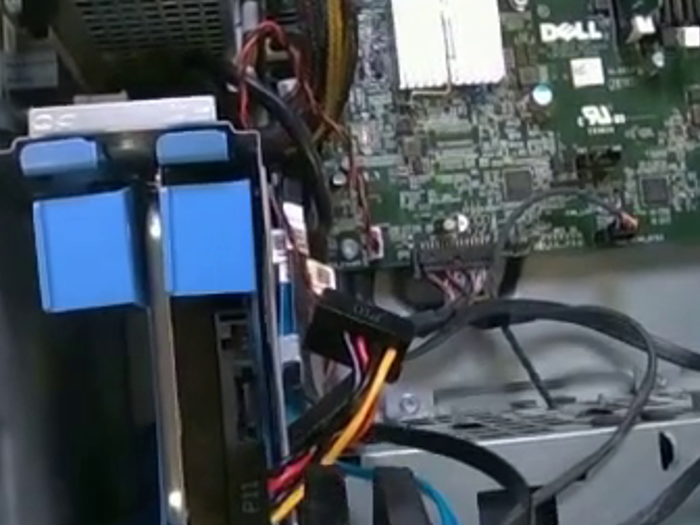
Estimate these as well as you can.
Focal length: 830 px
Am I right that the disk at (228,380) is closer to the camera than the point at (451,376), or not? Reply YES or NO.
YES.
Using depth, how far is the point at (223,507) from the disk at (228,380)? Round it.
3 cm.
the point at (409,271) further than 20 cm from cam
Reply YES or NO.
YES.
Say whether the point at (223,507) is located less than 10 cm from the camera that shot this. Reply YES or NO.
NO.
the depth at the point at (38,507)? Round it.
23 cm.
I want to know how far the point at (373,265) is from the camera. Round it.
33 cm.
